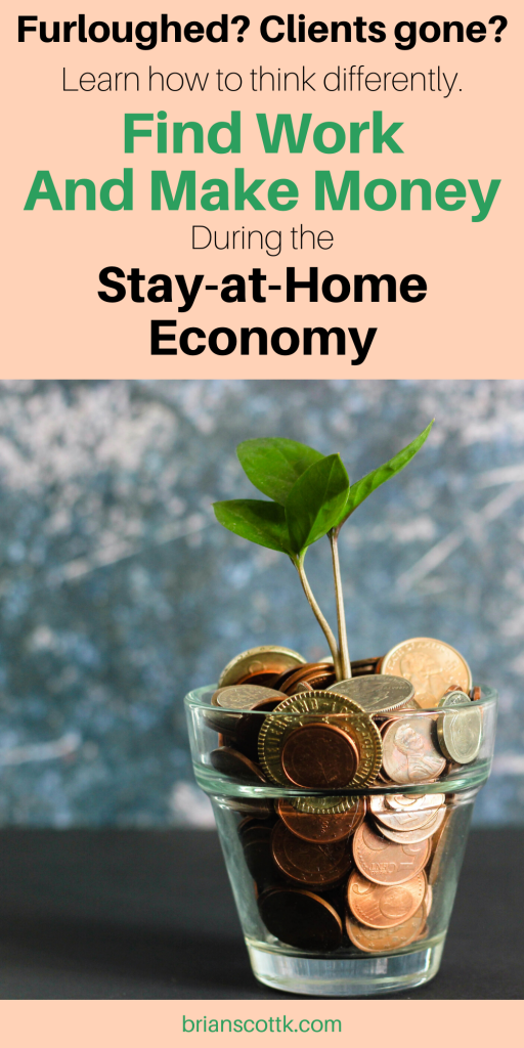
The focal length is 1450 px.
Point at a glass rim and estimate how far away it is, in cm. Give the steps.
Location: (397, 712)
Endpoints: (183, 700), (494, 703)
Apparent size = sqrt((494 - 183)**2 + (703 - 700)**2) = 311 px
Real size ~ 7.2 cm
Depth = focal length * real size / apparent size = 1450 * 7.2 / 311 = 33.6 cm
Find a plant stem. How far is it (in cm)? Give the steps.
Location: (340, 608)
Endpoints: (334, 528), (346, 680)
Apparent size = sqrt((346 - 334)**2 + (680 - 528)**2) = 152 px
Real size ~ 3.5 cm
Depth = focal length * real size / apparent size = 1450 * 3.5 / 152 = 33.4 cm
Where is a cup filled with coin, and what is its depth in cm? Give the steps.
Location: (343, 806)
Endpoints: (340, 996), (352, 662)
Apparent size = sqrt((352 - 340)**2 + (996 - 662)**2) = 334 px
Real size ~ 7.3 cm
Depth = focal length * real size / apparent size = 1450 * 7.3 / 334 = 31.7 cm
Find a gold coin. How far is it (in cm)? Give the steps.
Location: (322, 713)
Endpoints: (261, 728), (381, 740)
Apparent size = sqrt((381 - 261)**2 + (740 - 728)**2) = 121 px
Real size ~ 2.6 cm
Depth = focal length * real size / apparent size = 1450 * 2.6 / 121 = 31.2 cm
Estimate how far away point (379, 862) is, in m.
0.314
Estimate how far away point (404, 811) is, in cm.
31.8
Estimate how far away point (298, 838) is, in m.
0.314
